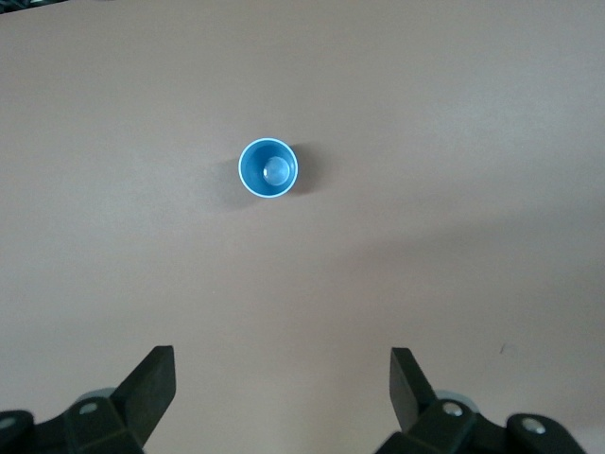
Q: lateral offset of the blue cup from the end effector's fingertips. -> left: 4.9 cm
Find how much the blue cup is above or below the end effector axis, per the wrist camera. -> up: 13.5 cm
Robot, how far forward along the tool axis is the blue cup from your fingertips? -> 42.6 cm
